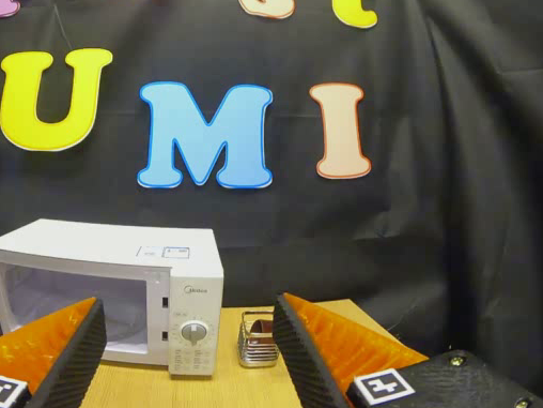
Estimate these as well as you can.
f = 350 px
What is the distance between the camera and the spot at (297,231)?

about 91.0 cm

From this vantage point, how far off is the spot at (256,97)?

about 85.7 cm

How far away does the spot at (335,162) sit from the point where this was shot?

about 92.9 cm

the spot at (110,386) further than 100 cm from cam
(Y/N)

N

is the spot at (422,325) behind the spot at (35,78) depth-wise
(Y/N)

Y

